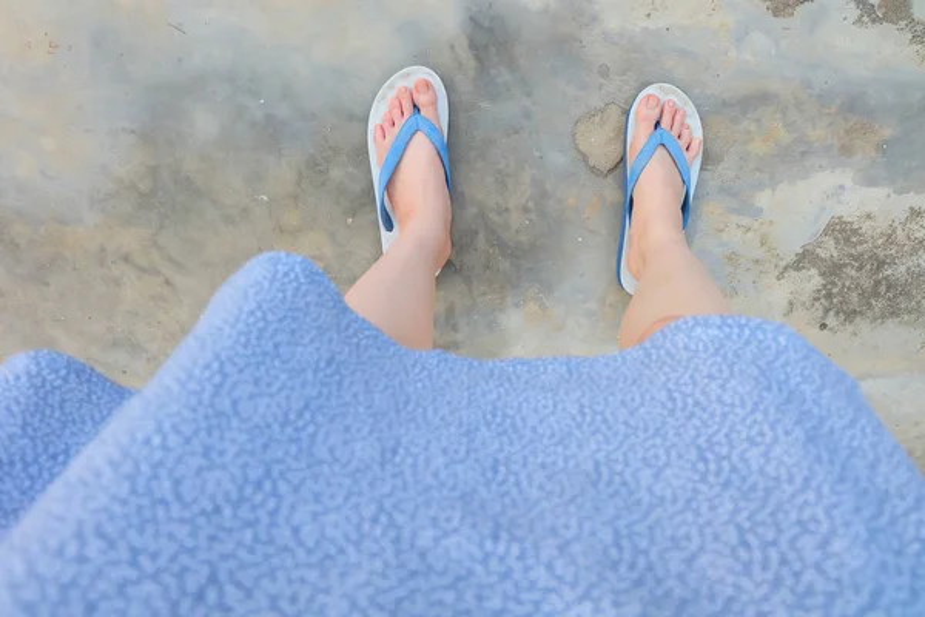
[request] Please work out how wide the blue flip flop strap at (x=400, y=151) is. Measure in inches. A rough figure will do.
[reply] It measures about 3 inches.
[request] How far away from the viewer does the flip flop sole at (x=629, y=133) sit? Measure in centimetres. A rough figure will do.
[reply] That's 119 centimetres.
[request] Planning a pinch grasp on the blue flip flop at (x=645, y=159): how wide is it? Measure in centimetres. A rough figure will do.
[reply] I'd estimate 9 centimetres.
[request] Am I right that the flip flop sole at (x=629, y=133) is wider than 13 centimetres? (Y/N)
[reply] N.
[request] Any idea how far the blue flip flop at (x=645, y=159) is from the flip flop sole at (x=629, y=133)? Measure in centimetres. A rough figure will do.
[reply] Approximately 4 centimetres.
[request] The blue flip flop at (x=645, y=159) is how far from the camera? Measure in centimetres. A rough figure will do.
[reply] Around 118 centimetres.
